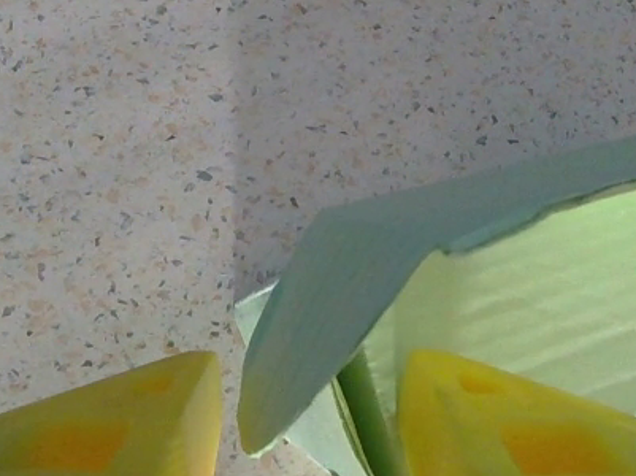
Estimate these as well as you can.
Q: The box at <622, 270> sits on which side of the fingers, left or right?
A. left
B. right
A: B
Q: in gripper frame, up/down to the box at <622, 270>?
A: 0.005 m up
